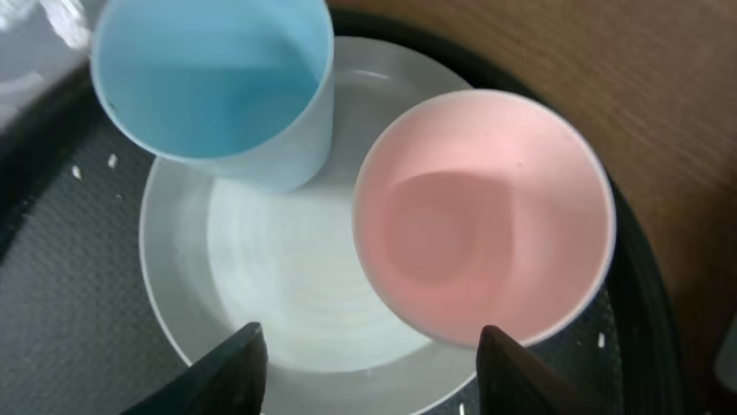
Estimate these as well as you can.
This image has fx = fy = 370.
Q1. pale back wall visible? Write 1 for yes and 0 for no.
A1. 0

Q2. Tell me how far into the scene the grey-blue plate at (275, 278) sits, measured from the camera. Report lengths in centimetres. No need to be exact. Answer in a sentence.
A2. Relative to the camera, the grey-blue plate at (275, 278) sits at a depth of 19 cm.

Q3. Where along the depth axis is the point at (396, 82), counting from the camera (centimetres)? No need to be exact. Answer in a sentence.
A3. From the viewpoint of this photo, the point at (396, 82) is 21 cm away.

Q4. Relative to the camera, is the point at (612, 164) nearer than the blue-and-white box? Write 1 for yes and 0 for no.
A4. This photo doesn't show any blue-and-white box.

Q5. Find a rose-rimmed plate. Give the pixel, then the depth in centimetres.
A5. I can't see the rose-rimmed plate here.

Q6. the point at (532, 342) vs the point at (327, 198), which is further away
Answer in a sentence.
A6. Between the point at (327, 198) and the point at (532, 342), the one that lies farther from the camera is the point at (327, 198).

